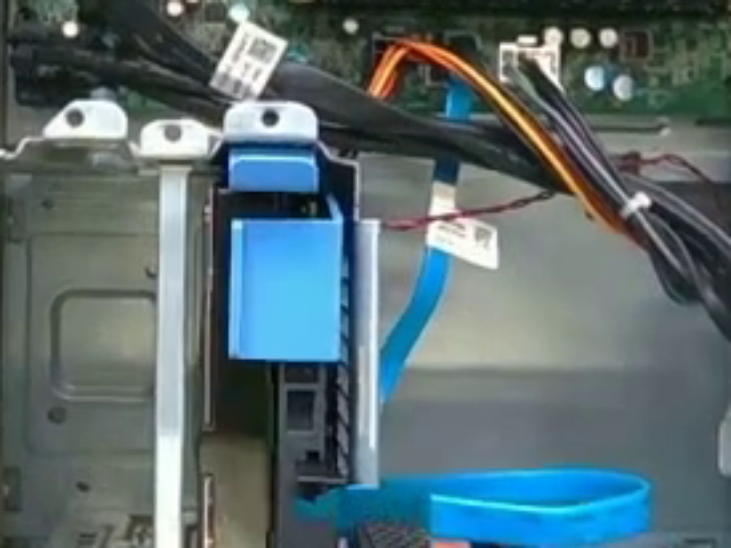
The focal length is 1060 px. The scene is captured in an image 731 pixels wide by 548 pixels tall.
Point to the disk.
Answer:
(288, 283)

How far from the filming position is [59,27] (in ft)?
1.043

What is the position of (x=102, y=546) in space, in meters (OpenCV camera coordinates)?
(-0.078, 0.080, 0.314)

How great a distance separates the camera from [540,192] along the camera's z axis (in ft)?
0.997

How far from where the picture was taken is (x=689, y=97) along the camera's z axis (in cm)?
35.1

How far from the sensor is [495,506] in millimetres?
198

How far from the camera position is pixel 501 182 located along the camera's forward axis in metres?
0.305

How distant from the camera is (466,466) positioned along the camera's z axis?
0.368m

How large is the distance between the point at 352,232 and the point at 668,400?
0.204 m

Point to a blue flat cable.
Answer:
(501, 509)

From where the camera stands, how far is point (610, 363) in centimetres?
37.2

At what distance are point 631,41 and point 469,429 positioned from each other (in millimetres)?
139

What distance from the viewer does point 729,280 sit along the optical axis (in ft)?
0.925

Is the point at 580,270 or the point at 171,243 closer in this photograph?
the point at 171,243

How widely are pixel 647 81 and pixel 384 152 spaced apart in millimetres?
108

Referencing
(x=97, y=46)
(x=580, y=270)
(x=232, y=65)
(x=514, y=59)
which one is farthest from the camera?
(x=580, y=270)

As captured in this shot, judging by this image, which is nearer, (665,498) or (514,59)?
(514,59)

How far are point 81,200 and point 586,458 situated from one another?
0.191m

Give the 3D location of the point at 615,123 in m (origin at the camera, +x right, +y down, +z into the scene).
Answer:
(0.081, -0.050, 0.349)
